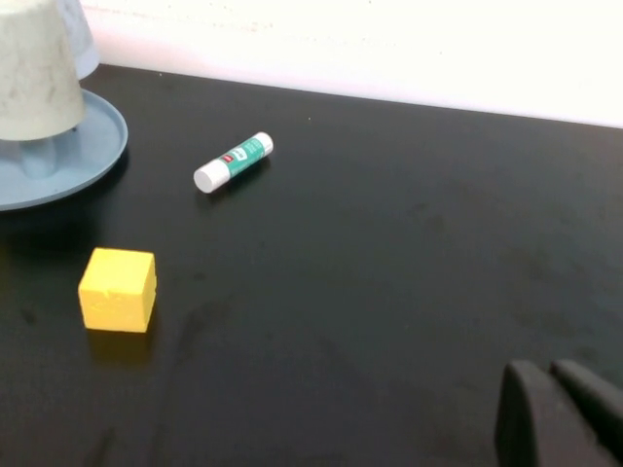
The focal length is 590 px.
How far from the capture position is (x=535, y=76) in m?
0.613

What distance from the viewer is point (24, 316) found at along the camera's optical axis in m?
0.364

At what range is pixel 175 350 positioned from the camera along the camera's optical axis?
36.2cm

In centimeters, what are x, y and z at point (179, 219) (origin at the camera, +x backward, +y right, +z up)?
(-45.0, -9.5, 1.6)

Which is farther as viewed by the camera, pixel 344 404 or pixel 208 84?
pixel 208 84

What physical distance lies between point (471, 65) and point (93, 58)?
36.6 cm

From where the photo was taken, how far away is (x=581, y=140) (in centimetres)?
62.7

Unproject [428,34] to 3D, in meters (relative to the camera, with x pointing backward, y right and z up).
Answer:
(-0.587, 0.124, 0.204)

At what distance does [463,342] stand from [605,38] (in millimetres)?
375

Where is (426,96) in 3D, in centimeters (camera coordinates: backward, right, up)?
(-63.4, 13.2, 15.4)

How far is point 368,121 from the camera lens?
1.959 feet

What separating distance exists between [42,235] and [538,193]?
1.383 feet

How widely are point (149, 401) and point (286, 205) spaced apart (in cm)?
20.2

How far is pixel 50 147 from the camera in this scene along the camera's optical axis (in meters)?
0.459

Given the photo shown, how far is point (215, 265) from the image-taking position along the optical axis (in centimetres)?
41.9

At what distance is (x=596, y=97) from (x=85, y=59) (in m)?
0.506

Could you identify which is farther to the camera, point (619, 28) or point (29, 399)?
point (619, 28)

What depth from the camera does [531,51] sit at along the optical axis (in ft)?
1.950

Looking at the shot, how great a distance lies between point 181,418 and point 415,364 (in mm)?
150

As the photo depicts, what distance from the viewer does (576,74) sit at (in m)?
0.609

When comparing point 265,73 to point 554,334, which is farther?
point 265,73
